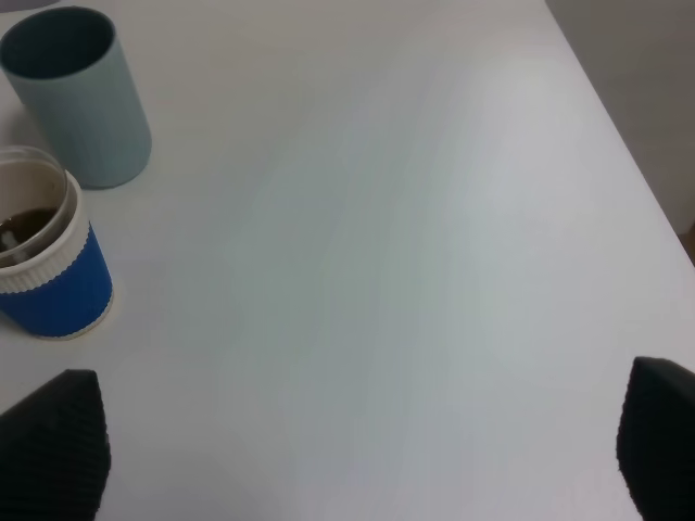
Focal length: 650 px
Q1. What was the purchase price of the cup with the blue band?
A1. The purchase price of that cup cannot be determined from the photo.

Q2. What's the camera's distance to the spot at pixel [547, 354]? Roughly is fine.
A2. 37 cm.

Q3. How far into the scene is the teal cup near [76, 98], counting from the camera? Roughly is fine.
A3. 39 cm.

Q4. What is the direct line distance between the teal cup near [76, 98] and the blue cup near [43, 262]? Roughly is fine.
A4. 12 cm.

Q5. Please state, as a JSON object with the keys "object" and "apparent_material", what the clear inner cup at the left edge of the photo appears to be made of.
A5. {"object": "clear inner cup", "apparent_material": "transparent plastic or glass"}

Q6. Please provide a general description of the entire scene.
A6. The photo looks down on a pale, smooth tabletop that is largely empty, with a few items gathered along the left side. These include a plain grey-green cup and, nearer the camera, a white-rimmed cup with a blue band and a clear cup nested inside it. Two dark gripper fingers appear at the lower left and lower right edges.

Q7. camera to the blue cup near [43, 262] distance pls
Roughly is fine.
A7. 32 cm.

